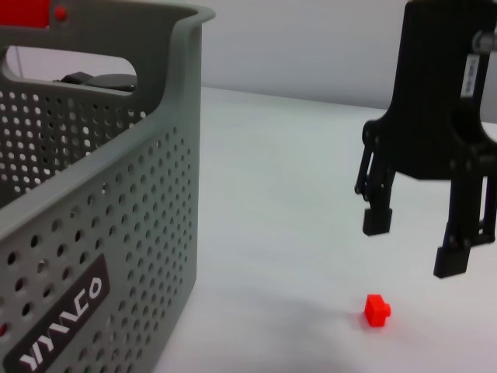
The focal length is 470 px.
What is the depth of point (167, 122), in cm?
21.7
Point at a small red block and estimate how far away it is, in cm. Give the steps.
Pixel: (377, 309)
Edges: (377, 294), (377, 327)
Size in pixels = 327 - 294 = 33 px
Real size ≈ 2.2 cm
Depth = focal length * real size / size in pixels = 470 * 2.2 / 33 = 31.3 cm
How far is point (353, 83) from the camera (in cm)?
78.4
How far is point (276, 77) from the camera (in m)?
0.805
